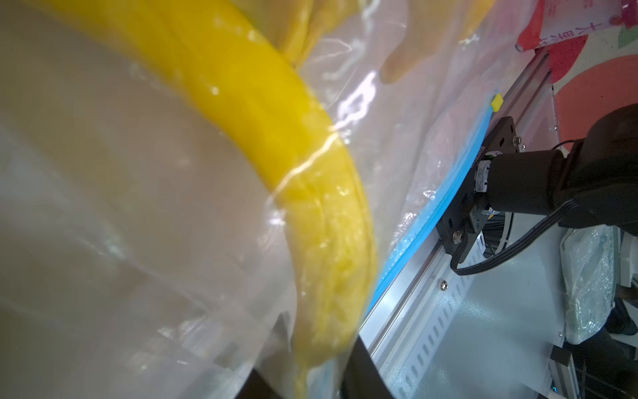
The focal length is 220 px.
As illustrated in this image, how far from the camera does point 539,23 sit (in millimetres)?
273

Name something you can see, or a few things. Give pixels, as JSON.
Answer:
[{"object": "banana", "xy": [276, 138]}]

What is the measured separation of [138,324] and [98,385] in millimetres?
27

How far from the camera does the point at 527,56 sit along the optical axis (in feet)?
1.108

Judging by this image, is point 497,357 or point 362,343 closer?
point 362,343

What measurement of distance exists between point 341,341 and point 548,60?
57.7 centimetres

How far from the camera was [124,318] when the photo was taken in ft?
0.339

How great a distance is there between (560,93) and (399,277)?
49.4cm

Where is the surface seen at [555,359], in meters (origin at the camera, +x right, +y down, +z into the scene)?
(0.493, 0.315, 0.456)

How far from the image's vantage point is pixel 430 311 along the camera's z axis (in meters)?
0.235

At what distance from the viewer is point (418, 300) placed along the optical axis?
22.3 cm

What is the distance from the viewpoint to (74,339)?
95mm

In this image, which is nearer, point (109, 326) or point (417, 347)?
point (109, 326)

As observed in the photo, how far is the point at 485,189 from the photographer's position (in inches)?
9.53

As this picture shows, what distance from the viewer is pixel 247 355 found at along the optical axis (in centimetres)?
13.5

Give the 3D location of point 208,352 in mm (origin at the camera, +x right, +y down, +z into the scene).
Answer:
(-59, 81, 123)

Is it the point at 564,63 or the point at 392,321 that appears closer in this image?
the point at 392,321

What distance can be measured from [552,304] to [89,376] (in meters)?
0.710
